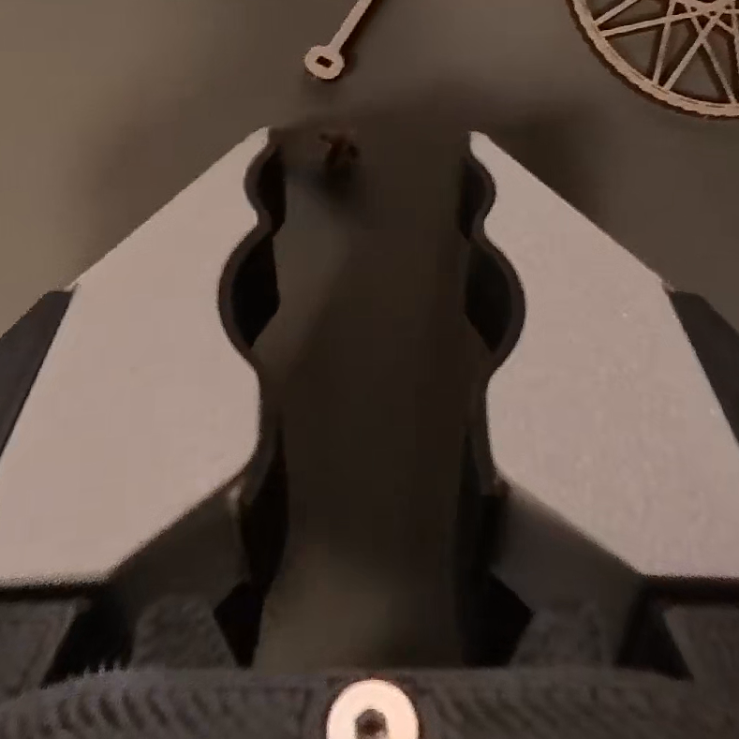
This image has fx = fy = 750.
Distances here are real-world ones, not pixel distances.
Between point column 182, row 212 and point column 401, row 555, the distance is 0.074 metres.
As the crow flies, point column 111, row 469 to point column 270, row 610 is 0.073 metres.
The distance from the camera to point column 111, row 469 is 0.076 metres.
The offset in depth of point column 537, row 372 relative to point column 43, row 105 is -0.059 metres.
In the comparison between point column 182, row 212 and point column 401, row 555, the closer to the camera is point column 182, row 212.
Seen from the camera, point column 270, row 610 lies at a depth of 0.142 metres.
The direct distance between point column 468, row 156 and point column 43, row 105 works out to 0.086 metres.
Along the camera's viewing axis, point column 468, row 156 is 0.123 metres out.
